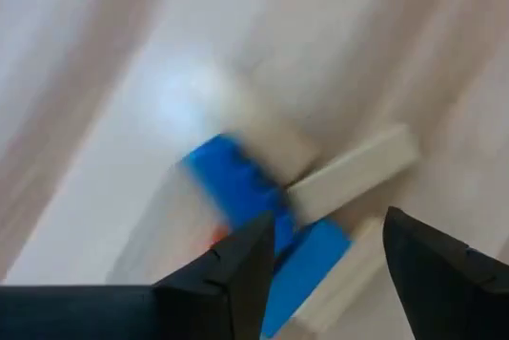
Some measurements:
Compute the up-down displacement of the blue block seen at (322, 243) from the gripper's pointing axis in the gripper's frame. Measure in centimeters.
Measured in the wrist cam image, the blue block seen at (322, 243)'s vertical distance from the end effector's aim line is 4.5 centimeters down.
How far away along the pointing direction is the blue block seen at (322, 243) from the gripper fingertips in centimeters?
The approach depth from the fingertips to the blue block seen at (322, 243) is about 5.7 centimeters.
